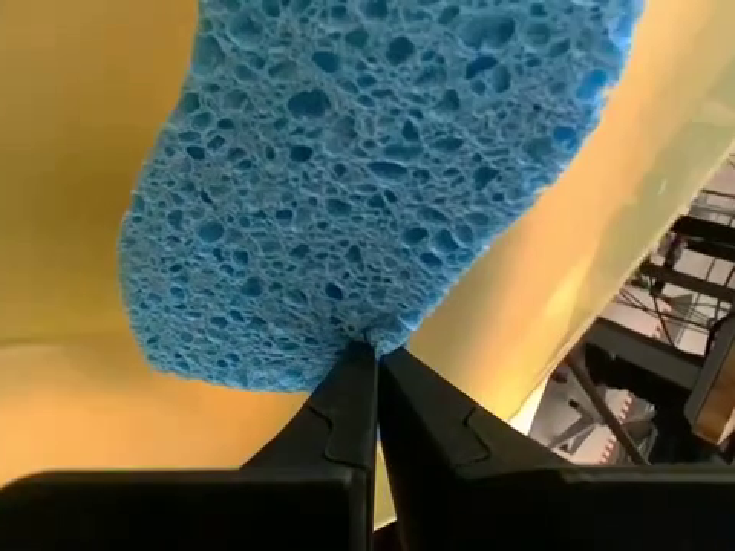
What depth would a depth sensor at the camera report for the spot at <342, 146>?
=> 3.3 inches
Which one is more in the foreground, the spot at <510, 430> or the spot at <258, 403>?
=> the spot at <510, 430>
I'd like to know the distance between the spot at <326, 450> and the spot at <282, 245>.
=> 1.8 inches
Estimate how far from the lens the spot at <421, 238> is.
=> 3.6 inches
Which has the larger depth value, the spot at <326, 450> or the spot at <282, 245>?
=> the spot at <282, 245>
